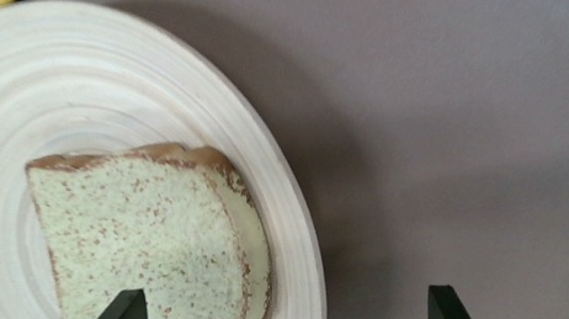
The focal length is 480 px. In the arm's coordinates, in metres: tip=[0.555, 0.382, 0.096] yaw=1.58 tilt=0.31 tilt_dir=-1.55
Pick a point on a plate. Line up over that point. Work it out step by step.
Plate: pixel (72, 83)
Where the gripper would land: (353, 211)
Error right in the picture ≈ -0.154 m
Error up in the picture ≈ 0.071 m
Picture right, in the arm's axes = (cos(yaw), sin(yaw)) = (cos(1.58), sin(1.58)) = (-0.009, 1.000)
Picture up, in the arm's axes = (-sin(yaw), cos(yaw)) = (-1.000, -0.009)
Move = error right × picture right + error up × picture up = -0.154 × (-0.009, 1.000) + 0.071 × (-1.000, -0.009) = (-0.070, -0.155) m
Target = tip + move = (0.555, 0.382) + (-0.070, -0.155) = (0.485, 0.227) m
Length of the move = √((-0.070)² + (-0.155)²) = 0.170 m
Already lined up (within 0.02 m)? 0.170 ≥ 0.02, so no
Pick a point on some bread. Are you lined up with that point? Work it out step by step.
Bread: pixel (143, 244)
Where the gripper would land: (353, 211)
Error right in the picture ≈ -0.108 m
Error up in the picture ≈ -0.016 m
Picture right, in the arm's axes = (cos(yaw), sin(yaw)) = (cos(1.58), sin(1.58)) = (-0.009, 1.000)
Picture up, in the arm's axes = (-sin(yaw), cos(yaw)) = (-1.000, -0.009)
Move = error right × picture right + error up × picture up = -0.108 × (-0.009, 1.000) + (-0.016) × (-1.000, -0.009) = (0.017, -0.108) m
Target = tip + move = (0.555, 0.382) + (0.017, -0.108) = (0.572, 0.274) m
Length of the move = √(0.017² + (-0.108)²) = 0.109 m
Lined up (within 0.02 m)? 0.109 ≥ 0.02, so no
